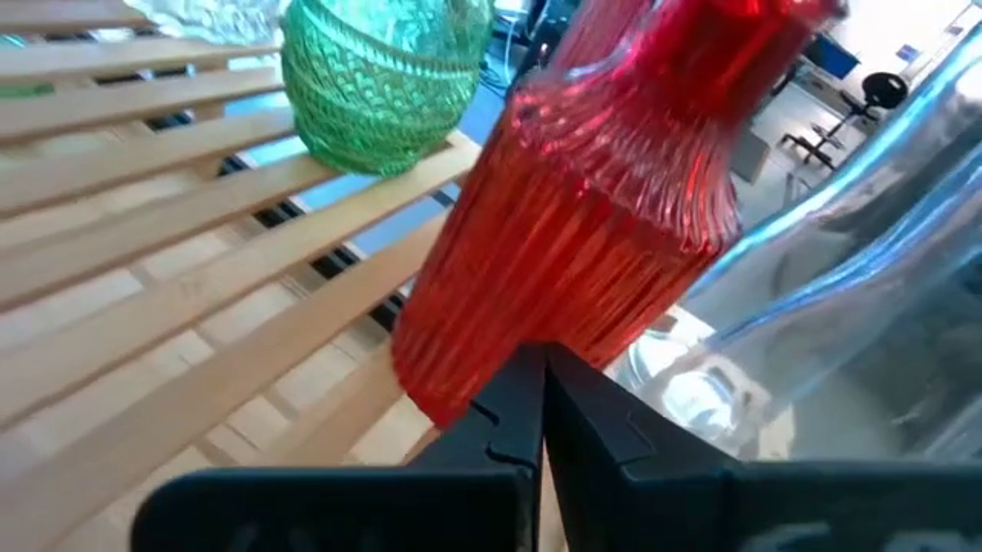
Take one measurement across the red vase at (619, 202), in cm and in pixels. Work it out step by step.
Actual span ≈ 4.9 cm
Opposite edges: (493, 134), (717, 256)
Apparent span = √((717 − 493)² + (256 − 134)²) = 255 px
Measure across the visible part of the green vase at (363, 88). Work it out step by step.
Actual span ≈ 6.9 cm
Opposite edges: (286, 88), (474, 88)
Apparent span = 474 − 286 = 188 px
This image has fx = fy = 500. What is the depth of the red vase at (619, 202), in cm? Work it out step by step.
Distance from the camera = focal length × actual span ÷ apparent span = 500 × 4.9 ÷ 255 = 9.6 cm
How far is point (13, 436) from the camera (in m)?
0.10
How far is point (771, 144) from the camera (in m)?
5.06
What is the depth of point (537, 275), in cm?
10.2
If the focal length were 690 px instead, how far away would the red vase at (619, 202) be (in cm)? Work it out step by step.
Distance from the camera = focal length × actual span ÷ apparent span = 690 × 4.9 ÷ 255 = 13.3 cm
